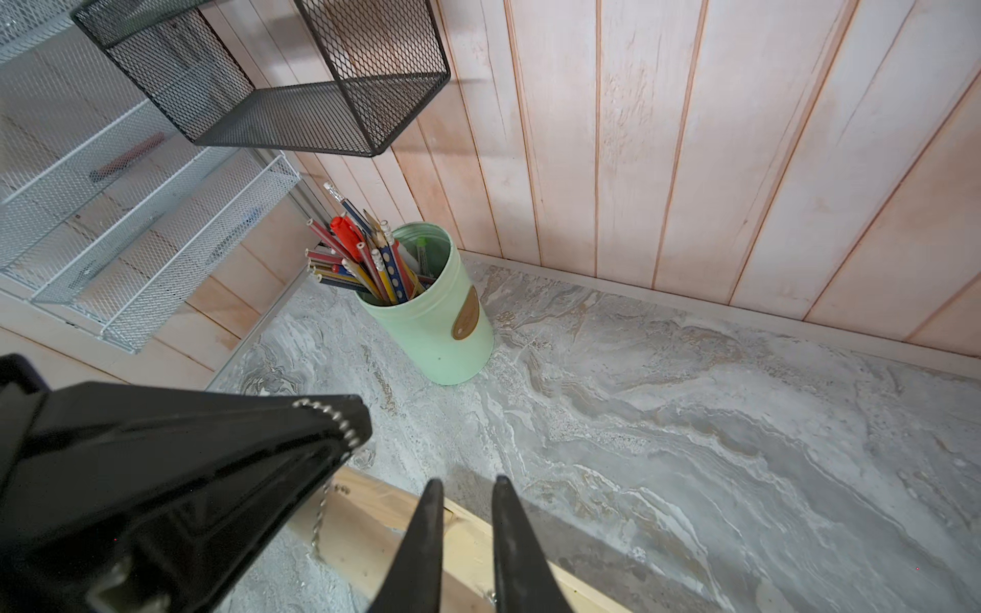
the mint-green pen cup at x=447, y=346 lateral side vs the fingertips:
left
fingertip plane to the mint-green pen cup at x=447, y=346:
24 centimetres
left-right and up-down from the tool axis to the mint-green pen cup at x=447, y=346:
left 3 centimetres and down 11 centimetres
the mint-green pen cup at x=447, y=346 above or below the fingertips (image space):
above
